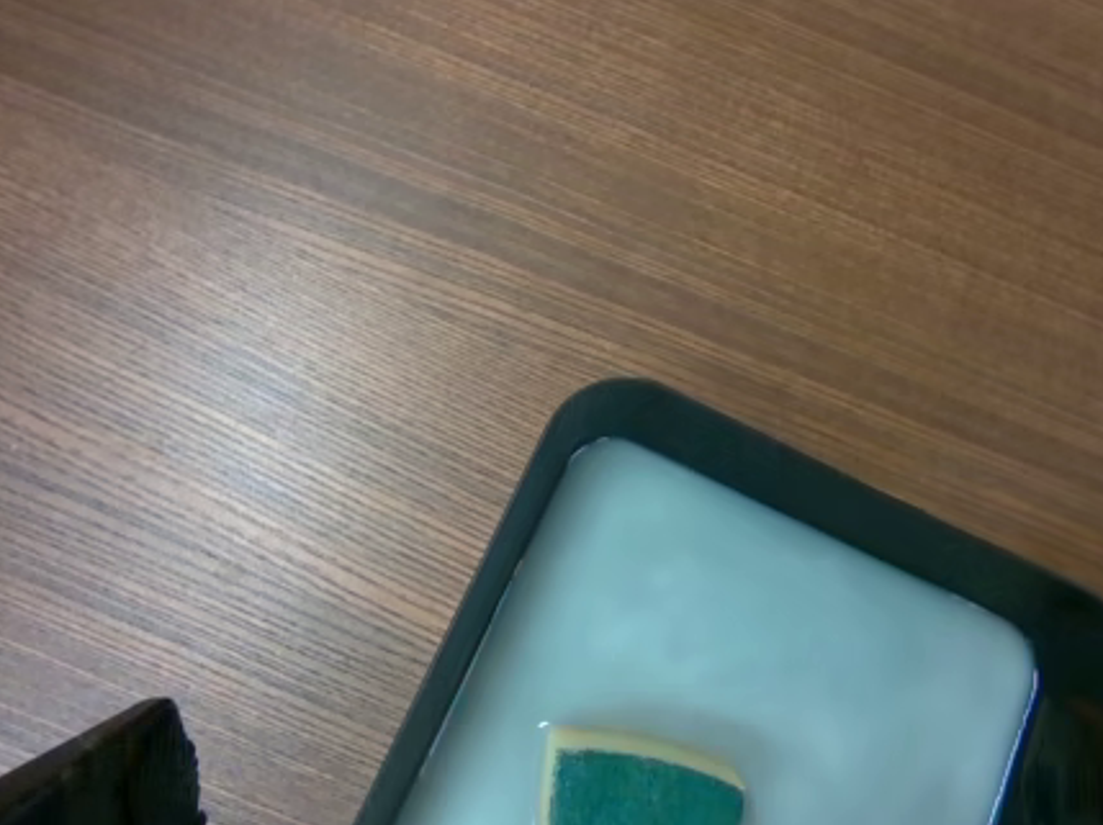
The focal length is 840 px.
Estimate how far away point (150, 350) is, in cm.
27.2
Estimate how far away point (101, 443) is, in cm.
26.3
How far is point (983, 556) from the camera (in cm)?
24.8
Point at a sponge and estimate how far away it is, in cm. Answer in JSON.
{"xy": [644, 798], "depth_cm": 22.3}
